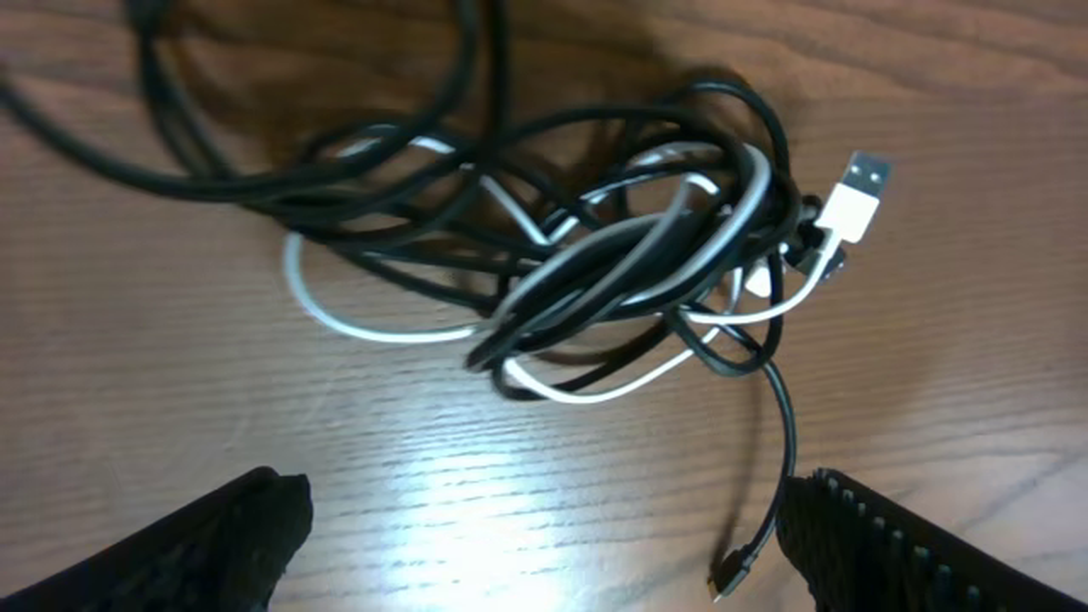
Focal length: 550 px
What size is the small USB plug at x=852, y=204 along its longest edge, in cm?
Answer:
About 2.8 centimeters
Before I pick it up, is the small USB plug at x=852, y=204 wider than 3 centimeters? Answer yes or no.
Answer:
No
